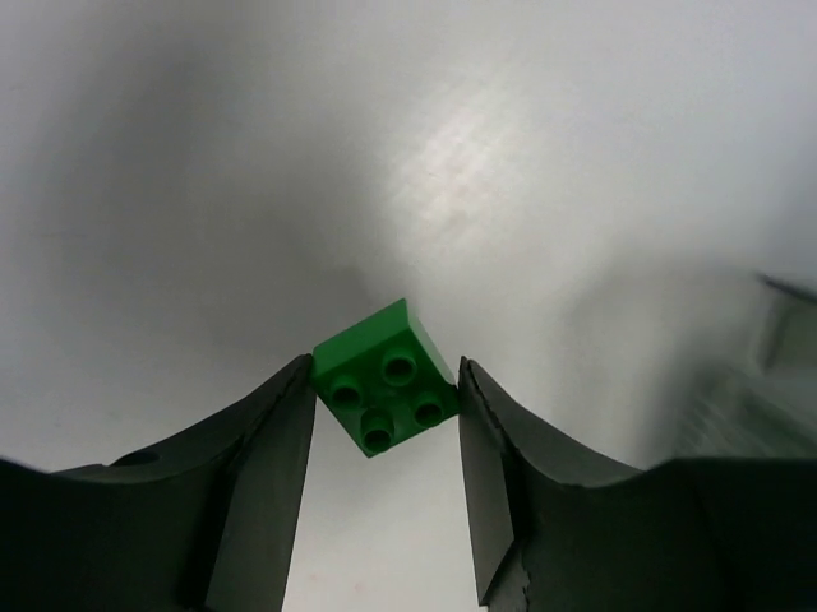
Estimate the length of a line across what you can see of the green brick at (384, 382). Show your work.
Physical size ~ 3.5 cm
Edges: (352, 327), (414, 434)
Size in the image = sqrt((414 - 352)**2 + (434 - 327)**2) = 124 px
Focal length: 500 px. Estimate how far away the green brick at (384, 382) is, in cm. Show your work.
Distance = focal length * physical size / size in the image = 500 * 3.5 / 124 = 14.1 cm
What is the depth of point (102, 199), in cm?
15.7
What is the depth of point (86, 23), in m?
0.141
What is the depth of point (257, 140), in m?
0.159
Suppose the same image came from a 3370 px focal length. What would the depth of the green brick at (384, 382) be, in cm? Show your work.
Distance = focal length * physical size / size in the image = 3370 * 3.5 / 124 = 95.1 cm
